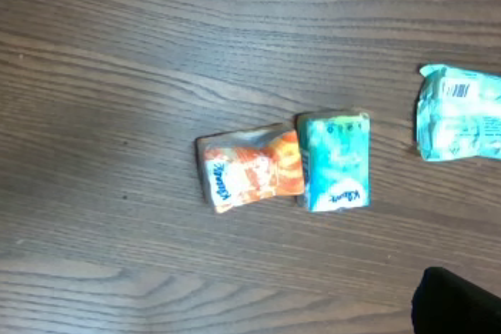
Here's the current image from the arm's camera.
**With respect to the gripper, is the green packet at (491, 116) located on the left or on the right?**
Right!

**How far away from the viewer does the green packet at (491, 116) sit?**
Roughly 37.3 centimetres from the viewpoint.

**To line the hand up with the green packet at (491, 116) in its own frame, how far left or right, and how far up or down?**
It's 24.2 centimetres right and 8.7 centimetres down in the gripper's frame.

